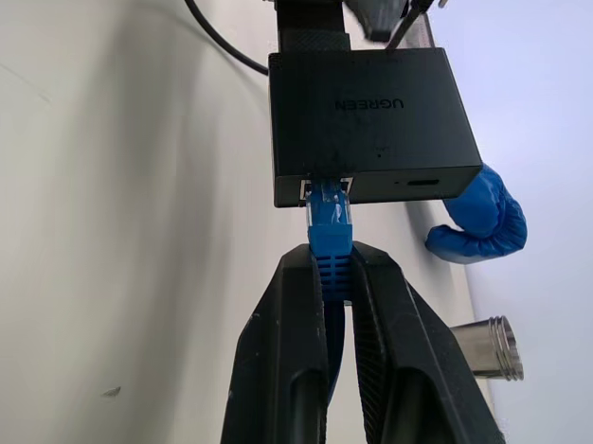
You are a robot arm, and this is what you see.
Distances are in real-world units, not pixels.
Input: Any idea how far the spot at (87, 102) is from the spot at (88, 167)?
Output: 0.032 m
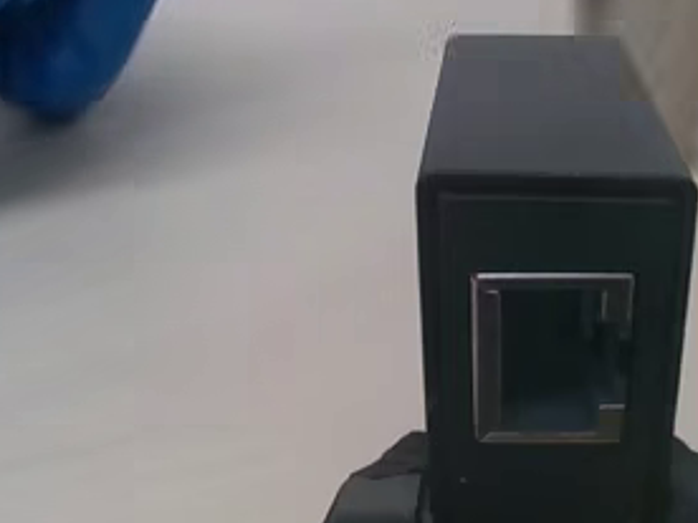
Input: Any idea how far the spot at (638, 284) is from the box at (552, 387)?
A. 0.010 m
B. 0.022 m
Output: A
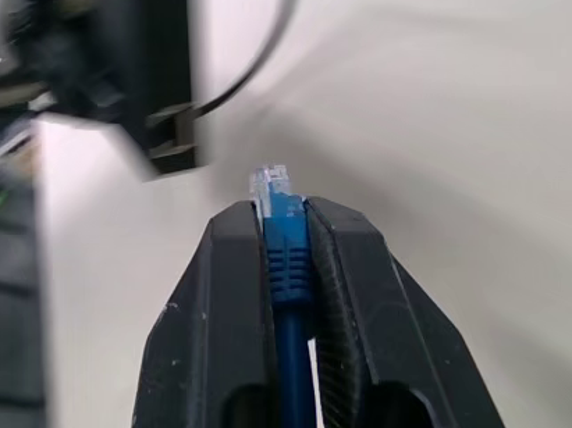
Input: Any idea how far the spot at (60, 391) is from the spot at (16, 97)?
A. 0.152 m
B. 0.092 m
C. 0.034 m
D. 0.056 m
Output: A
